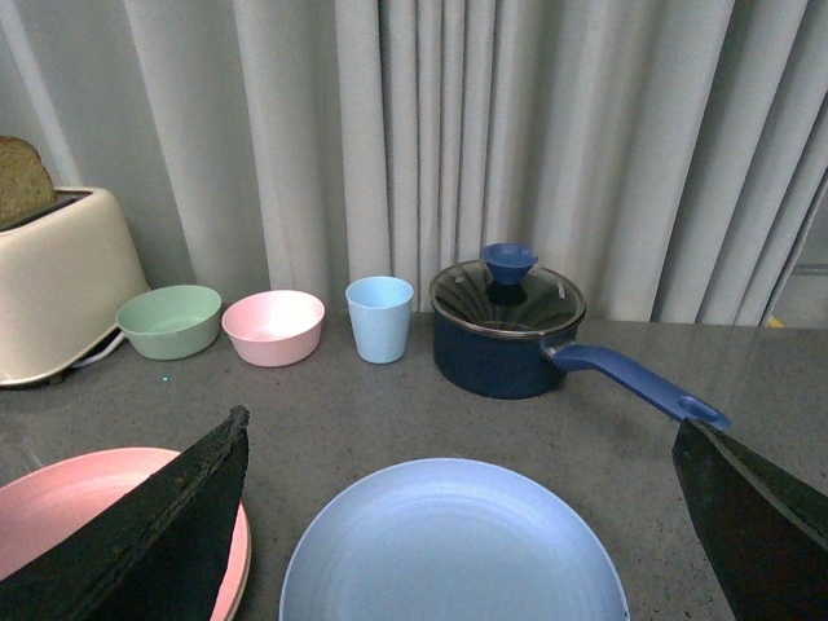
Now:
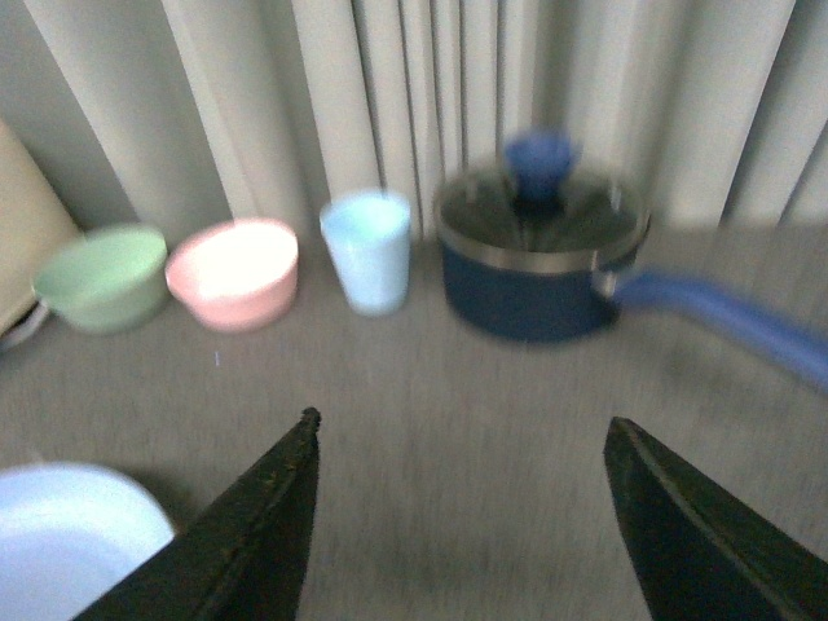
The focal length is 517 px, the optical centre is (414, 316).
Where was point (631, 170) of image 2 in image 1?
[583, 274]
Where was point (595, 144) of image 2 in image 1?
[555, 251]
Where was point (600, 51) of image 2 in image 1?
[559, 187]
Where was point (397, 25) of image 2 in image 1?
[415, 158]
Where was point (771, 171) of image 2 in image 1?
[686, 283]
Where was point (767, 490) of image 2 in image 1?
[652, 504]
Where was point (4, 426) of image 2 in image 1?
[87, 423]
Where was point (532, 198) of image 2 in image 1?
[502, 287]
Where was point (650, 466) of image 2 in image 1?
on the gripper
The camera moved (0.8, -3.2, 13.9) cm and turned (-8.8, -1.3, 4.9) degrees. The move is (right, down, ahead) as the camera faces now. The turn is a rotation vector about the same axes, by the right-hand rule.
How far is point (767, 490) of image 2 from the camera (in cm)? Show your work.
Same point in image 1: (652, 504)
Lens distortion: small
With the camera's turn undone = (652, 504) rotated by (8.8, 1.3, -4.9) degrees = (668, 399)
Disparity in x = 668 - 767 = -99 px
Pixels from centre = 668 - 414 = 254 px
Depth = (focal length · move right - pixels from centre · move ahead) / disparity = (517 · 0.8 - 254 · 13.9) / (-99) = (413.6 - 3530.6) / (-99) = -3117 / (-99) = 31.5 cm
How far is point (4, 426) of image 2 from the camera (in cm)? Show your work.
Same point in image 1: (87, 423)
Lens distortion: small
With the camera's turn undone = (87, 423) rotated by (8.8, 1.3, -4.9) degrees = (117, 367)
Disparity in x = 117 - 4 = 113 px
Pixels from centre = 117 - 414 = -297 px
Depth = (focal length · move right - pixels from centre · move ahead) / disparity = (517 · 0.8 - (-297) · 13.9) / 113 = (413.6 - (-4128.3)) / 113 = 4541.9 / 113 = 40.2 cm
